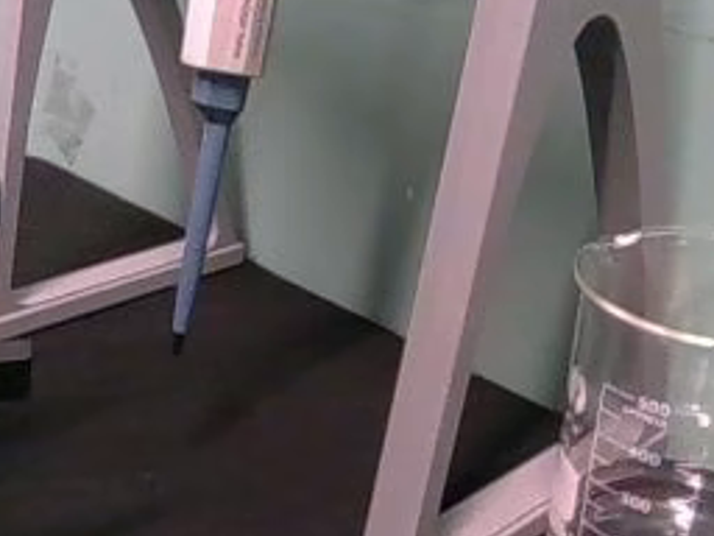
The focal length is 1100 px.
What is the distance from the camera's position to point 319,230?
0.597 m

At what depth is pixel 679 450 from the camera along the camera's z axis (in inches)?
13.08

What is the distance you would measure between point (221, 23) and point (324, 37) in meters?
0.182

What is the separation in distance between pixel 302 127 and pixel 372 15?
0.080m

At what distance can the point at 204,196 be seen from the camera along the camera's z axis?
1.328 ft

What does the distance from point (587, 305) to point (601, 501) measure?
2.57 inches

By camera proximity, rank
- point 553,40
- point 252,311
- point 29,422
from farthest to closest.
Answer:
point 252,311, point 29,422, point 553,40

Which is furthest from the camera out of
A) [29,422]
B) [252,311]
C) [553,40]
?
[252,311]

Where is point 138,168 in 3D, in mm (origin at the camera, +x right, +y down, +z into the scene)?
(-143, -63, 723)

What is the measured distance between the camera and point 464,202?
0.335 metres

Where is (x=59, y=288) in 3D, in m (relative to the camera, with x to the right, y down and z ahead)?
(-0.156, 0.012, 0.575)

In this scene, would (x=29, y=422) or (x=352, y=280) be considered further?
(x=352, y=280)

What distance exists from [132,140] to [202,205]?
33.3 centimetres

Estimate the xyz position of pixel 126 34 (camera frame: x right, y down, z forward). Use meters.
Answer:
(-0.142, -0.143, 0.695)

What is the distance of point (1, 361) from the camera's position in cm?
31.3

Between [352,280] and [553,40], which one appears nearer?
[553,40]

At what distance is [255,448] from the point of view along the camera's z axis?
464mm

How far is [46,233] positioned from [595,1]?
440mm

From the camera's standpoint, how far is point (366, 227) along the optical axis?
1.869 ft

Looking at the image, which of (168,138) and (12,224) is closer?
(12,224)

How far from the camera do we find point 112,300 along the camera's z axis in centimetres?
58.8

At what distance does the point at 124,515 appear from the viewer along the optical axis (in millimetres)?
416

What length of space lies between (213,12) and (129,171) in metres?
0.368
